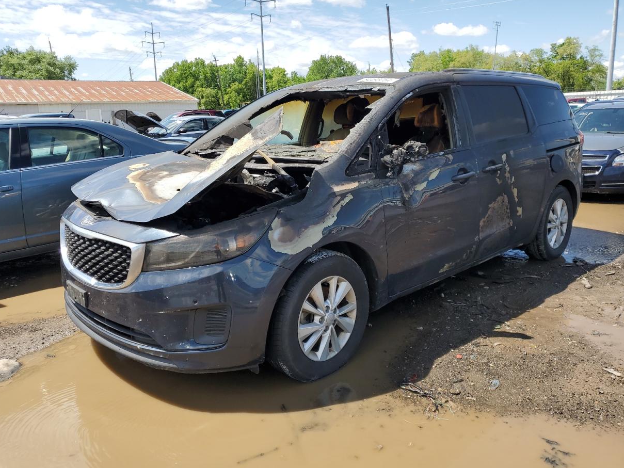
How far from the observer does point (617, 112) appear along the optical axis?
32.5 feet

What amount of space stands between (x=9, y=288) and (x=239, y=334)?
11.3ft

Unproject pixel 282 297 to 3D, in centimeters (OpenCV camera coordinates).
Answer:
(-17, 37, 288)

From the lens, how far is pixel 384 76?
3999 mm

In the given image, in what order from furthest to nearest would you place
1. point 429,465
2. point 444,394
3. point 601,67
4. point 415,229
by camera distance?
point 601,67 > point 415,229 > point 444,394 > point 429,465

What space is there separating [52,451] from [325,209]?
1983mm

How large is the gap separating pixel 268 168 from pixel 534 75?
3354 mm

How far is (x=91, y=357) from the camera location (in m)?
3.51

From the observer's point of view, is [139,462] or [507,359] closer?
[139,462]

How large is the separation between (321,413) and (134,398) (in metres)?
1.14

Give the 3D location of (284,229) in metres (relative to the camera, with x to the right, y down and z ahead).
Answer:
(-0.16, -0.02, 2.86)

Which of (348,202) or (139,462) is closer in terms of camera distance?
(139,462)

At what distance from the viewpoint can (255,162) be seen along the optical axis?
12.5 feet

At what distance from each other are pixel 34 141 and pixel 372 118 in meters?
3.62

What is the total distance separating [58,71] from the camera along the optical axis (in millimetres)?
72008

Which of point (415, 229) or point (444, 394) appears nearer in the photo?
point (444, 394)

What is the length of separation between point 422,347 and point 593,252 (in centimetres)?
354

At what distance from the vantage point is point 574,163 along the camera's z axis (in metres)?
5.35

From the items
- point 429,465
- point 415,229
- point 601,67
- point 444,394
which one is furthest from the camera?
point 601,67

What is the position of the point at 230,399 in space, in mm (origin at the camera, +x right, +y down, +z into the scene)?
(-495, 1003, 3011)

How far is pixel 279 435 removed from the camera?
8.80ft

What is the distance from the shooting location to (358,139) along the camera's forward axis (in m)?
3.40

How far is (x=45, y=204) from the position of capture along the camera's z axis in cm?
497
